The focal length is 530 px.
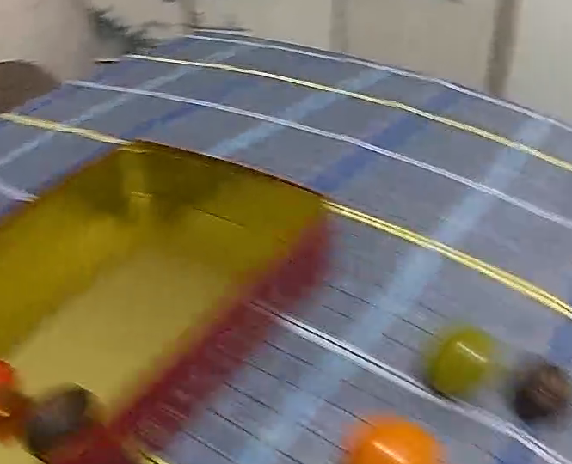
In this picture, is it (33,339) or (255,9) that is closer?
(33,339)

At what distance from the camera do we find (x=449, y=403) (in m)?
0.24

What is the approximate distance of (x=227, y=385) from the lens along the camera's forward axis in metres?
0.25

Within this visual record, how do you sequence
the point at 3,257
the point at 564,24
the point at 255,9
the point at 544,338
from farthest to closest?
the point at 255,9 > the point at 564,24 > the point at 3,257 > the point at 544,338

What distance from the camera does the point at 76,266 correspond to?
0.34 meters

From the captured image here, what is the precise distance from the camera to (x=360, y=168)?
43.2 cm

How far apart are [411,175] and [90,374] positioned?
0.29 m

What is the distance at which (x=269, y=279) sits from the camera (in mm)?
251

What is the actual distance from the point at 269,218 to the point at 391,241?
82 millimetres

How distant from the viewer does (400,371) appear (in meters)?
0.26

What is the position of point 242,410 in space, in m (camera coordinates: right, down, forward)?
(-0.021, 0.085, 0.243)

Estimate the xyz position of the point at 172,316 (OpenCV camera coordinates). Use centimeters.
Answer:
(-6.5, 4.7, 29.5)

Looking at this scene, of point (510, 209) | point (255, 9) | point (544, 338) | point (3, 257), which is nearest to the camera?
point (544, 338)

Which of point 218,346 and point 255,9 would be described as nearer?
point 218,346

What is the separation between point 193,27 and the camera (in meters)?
1.51

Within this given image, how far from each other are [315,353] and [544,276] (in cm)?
17.1

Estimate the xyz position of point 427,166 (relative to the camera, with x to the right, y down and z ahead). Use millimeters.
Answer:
(119, -60, 440)

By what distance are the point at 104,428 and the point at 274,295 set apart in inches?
4.38

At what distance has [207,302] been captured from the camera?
0.30m

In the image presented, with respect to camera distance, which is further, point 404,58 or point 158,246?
point 404,58

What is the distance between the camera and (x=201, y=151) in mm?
465

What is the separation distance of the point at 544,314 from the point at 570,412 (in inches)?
2.87

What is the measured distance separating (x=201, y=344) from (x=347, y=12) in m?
1.15
